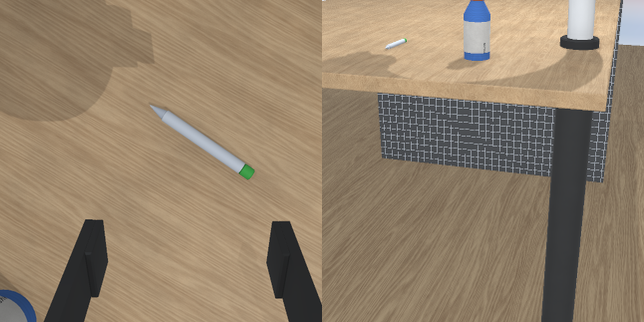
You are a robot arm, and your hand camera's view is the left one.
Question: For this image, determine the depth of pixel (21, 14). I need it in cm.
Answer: 32.2cm, roughly.

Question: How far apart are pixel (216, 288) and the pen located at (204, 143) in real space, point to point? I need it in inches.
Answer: About 4.6in.

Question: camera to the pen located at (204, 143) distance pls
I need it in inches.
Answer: Depth: 11.5in.

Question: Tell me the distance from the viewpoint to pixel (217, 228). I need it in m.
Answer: Approximately 0.299m.

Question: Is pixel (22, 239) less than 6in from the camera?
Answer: no

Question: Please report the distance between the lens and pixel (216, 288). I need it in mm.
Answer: Looks like 297mm.

